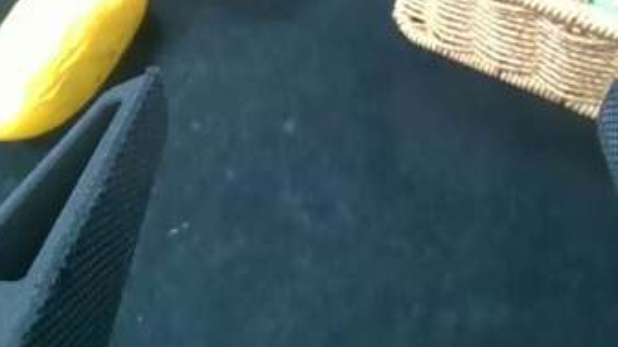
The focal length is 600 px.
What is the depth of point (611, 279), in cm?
23.2
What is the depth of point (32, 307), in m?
0.07
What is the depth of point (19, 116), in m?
0.30
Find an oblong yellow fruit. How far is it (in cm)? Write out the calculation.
Location: (57, 46)
Edges: (5, 17), (102, 81)
Apparent size = sqrt((102 - 5)^2 + (81 - 17)^2) = 116 px
Real size ≈ 5.9 cm
Distance from the camera = focal length * real size / apparent size = 600 * 5.9 / 116 = 30.5 cm
